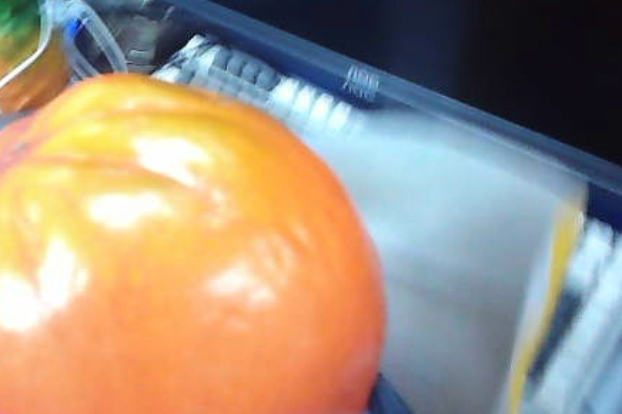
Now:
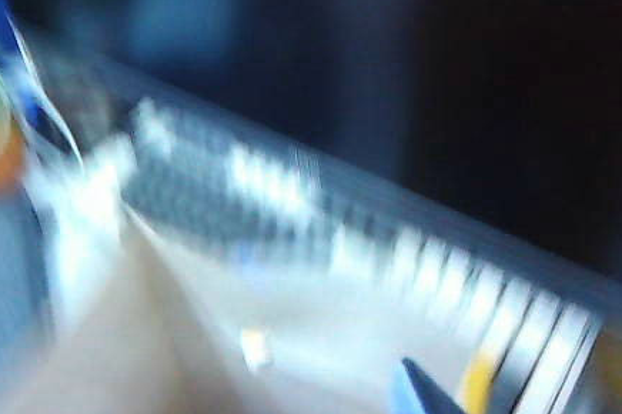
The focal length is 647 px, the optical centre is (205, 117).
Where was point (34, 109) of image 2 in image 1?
[76, 25]
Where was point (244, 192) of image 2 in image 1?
[290, 114]
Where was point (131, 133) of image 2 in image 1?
[175, 57]
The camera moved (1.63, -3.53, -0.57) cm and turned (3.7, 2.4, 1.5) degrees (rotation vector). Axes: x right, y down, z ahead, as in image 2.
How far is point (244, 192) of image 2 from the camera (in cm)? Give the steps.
Match in image 1: (290, 114)
Lens distortion: small
With the camera's turn undone = (290, 114) rotated by (-3.7, -2.4, -1.5) degrees = (263, 154)
Disparity in y = 154 − 192 = -38 px
Pixels from centre = 154 − 117 = 37 px
Depth = (focal length × move down − pixels from centre × move ahead) / disparity = (647 × (-3.53) − 37 × (-0.57)) / (-38) = (-2283.91 − (-21.09)) / (-38) = -2262.82 / (-38) = 59.5 cm
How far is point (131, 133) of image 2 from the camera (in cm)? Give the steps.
Match in image 1: (175, 57)
Lens distortion: small
With the camera's turn undone = (175, 57) rotated by (-3.7, -2.4, -1.5) degrees = (147, 100)
Disparity in y = 100 − 133 = -33 px
Pixels from centre = 100 − 117 = -17 px
Depth = (focal length × move down − pixels from centre × move ahead) / disparity = (647 × (-3.53) − (-17) × (-0.57)) / (-33) = (-2283.91 − 9.69) / (-33) = -2293.6 / (-33) = 69.5 cm
